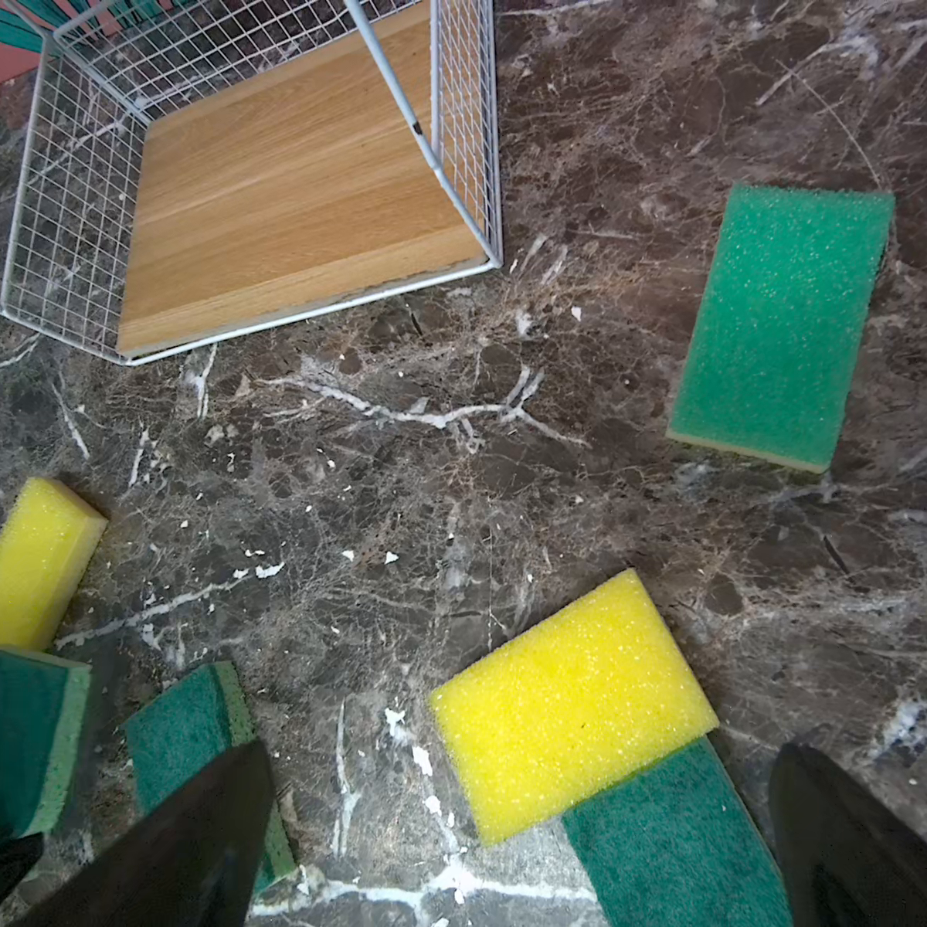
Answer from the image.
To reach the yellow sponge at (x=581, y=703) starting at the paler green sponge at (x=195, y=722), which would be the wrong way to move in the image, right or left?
left
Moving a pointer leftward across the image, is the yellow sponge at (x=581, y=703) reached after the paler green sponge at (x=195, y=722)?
no
